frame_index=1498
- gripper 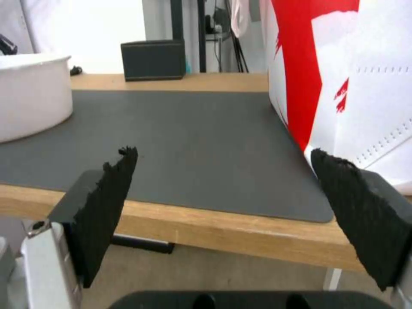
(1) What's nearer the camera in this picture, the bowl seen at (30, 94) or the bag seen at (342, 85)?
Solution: The bag.
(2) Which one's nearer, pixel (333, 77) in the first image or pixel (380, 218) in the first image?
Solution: Pixel (380, 218) in the first image.
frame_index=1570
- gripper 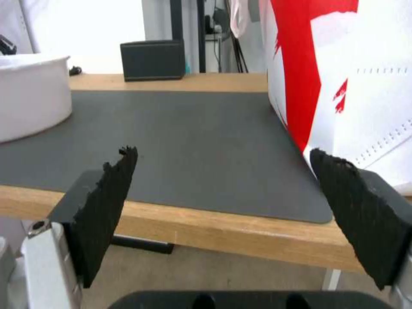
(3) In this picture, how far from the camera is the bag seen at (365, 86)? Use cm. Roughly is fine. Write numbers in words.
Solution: Eighteen centimetres.
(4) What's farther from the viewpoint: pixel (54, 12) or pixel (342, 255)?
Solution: Pixel (54, 12).
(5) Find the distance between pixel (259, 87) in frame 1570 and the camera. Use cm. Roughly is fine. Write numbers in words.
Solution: Fifty-nine centimetres.
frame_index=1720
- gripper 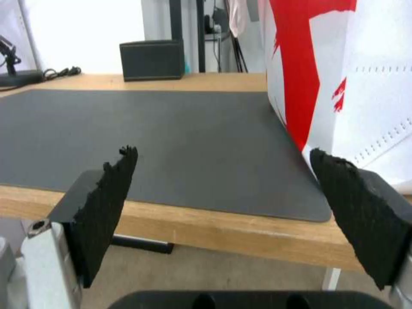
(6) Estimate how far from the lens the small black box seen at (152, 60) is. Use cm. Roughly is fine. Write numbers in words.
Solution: Seventy centimetres.
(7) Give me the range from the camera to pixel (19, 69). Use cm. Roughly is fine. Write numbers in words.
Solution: Ninety-three centimetres.
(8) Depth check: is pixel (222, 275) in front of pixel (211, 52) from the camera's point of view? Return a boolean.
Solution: True
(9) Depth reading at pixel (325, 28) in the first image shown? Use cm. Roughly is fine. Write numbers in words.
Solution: Nineteen centimetres.
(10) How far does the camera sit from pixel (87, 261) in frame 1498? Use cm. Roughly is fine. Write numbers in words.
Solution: Eight centimetres.
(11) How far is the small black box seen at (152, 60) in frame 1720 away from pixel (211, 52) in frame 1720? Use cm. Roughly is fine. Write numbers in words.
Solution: One hundred twenty-seven centimetres.
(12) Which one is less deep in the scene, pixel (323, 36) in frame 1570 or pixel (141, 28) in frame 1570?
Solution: Pixel (323, 36) in frame 1570.
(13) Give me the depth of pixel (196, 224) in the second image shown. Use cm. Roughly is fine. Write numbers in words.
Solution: Nineteen centimetres.
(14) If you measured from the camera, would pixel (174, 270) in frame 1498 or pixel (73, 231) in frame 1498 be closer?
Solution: Pixel (73, 231) in frame 1498.
